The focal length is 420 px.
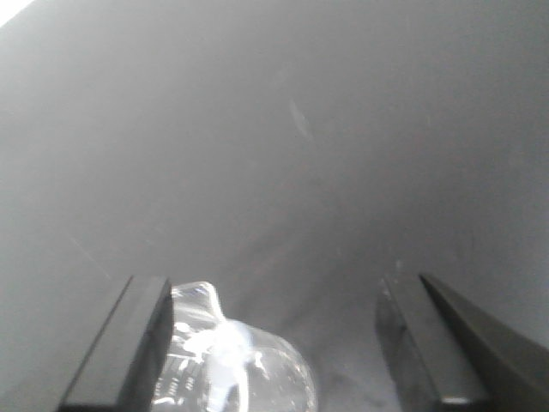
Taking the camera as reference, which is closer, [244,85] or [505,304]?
[505,304]

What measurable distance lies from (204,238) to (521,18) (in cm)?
23.4

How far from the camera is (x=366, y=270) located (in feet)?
0.709

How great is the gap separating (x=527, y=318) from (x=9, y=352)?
1.016 ft

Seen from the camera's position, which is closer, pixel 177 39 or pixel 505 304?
pixel 505 304

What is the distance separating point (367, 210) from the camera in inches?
9.02

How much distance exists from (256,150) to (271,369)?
0.432 ft

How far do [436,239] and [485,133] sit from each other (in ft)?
0.208

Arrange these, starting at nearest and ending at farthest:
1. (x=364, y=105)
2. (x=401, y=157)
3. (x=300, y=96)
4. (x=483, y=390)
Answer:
(x=483, y=390) → (x=401, y=157) → (x=364, y=105) → (x=300, y=96)

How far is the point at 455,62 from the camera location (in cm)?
24.8

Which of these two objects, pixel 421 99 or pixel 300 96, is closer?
pixel 421 99

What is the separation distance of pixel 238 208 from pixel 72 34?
0.301m

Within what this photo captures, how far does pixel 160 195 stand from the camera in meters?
0.291

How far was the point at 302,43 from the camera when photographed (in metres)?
0.300

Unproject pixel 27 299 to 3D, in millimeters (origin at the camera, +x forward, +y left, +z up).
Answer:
(299, 174, -75)

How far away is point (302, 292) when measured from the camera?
22.4 centimetres

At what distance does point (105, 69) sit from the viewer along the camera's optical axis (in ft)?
1.254

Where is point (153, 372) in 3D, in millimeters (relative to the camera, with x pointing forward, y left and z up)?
(93, 26, -40)

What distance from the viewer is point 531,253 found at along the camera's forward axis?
19.1 cm

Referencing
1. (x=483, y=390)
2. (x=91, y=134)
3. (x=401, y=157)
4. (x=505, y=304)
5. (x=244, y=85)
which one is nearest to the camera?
(x=483, y=390)

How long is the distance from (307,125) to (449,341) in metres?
0.198

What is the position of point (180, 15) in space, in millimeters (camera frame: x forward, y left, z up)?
(371, 82, 155)

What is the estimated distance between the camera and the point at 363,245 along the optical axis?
22.2 cm
